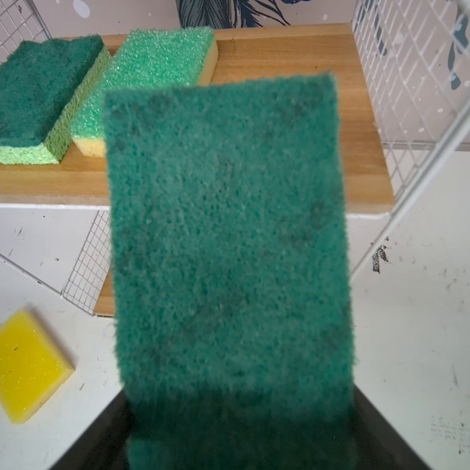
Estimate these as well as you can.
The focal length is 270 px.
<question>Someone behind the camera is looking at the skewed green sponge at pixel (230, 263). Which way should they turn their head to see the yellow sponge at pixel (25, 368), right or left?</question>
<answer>left</answer>
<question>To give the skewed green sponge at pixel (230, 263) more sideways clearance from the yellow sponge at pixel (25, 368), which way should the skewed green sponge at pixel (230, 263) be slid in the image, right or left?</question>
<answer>right</answer>
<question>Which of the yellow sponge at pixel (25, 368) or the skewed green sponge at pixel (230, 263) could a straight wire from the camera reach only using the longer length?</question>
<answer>the yellow sponge</answer>
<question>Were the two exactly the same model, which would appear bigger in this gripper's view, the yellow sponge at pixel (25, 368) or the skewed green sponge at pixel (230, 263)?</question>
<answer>the skewed green sponge</answer>
